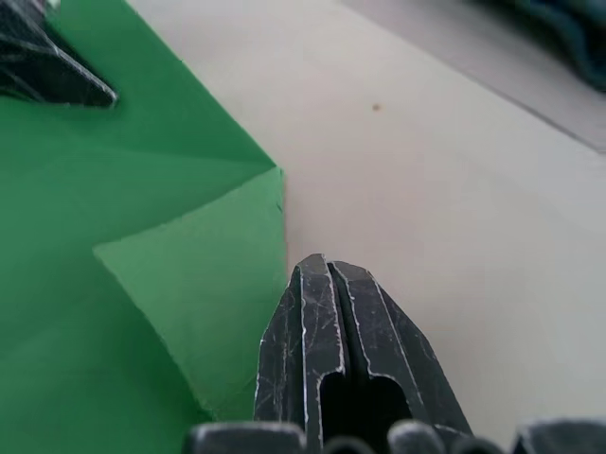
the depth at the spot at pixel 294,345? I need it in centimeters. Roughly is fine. 6
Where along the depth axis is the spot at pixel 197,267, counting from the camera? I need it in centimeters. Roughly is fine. 11
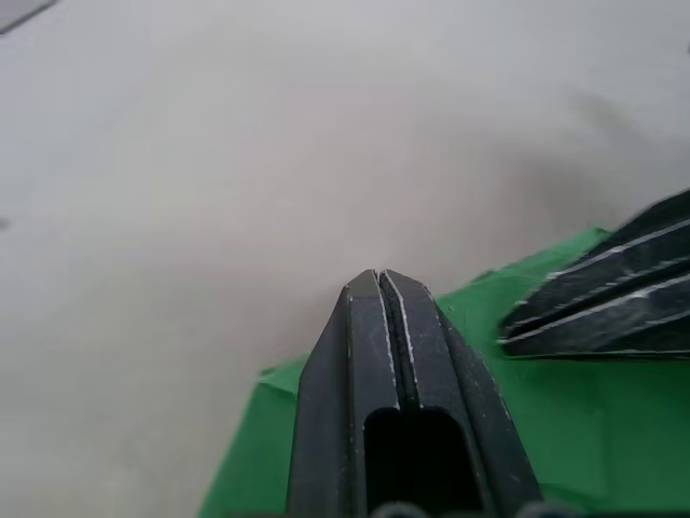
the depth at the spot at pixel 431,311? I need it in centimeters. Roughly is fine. 7
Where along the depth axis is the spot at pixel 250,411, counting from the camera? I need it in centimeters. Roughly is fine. 9
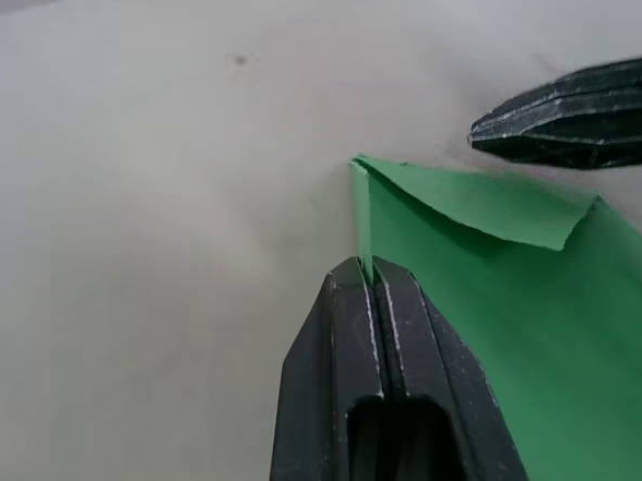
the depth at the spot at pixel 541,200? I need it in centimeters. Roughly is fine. 15
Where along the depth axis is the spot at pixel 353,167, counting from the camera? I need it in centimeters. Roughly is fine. 15
